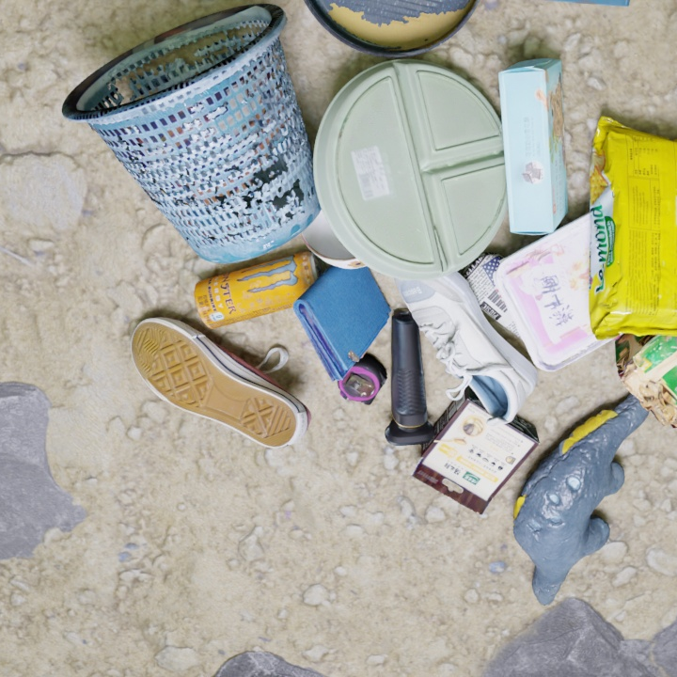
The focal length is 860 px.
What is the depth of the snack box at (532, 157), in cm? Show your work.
Edges: (529, 60), (537, 234)
Real size ≈ 18.6 cm
Size in the image = sqrt((537 - 529)^2 + (234 - 60)^2) = 174 px
Distance from the camera = focal length * real size / size in the image = 860 * 18.6 / 174 = 91.9 cm
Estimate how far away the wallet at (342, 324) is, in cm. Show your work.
Edges: (320, 274), (364, 354)
Real size ≈ 10.2 cm
Size in the image = sqrt((364 - 320)^2 + (354 - 274)^2) = 91 px
Distance from the camera = focal length * real size / size in the image = 860 * 10.2 / 91 = 96.4 cm
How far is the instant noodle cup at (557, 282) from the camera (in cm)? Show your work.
Edges: (538, 239), (594, 351)
Real size ≈ 14.0 cm
Size in the image = sqrt((594 - 538)^2 + (351 - 239)^2) = 125 px
Distance from the camera = focal length * real size / size in the image = 860 * 14.0 / 125 = 96.3 cm
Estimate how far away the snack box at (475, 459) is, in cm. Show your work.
Edges: (518, 416), (465, 506)
Real size ≈ 13.3 cm
Size in the image = sqrt((518 - 465)^2 + (506 - 416)^2) = 104 px
Distance from the camera = focal length * real size / size in the image = 860 * 13.3 / 104 = 110.0 cm
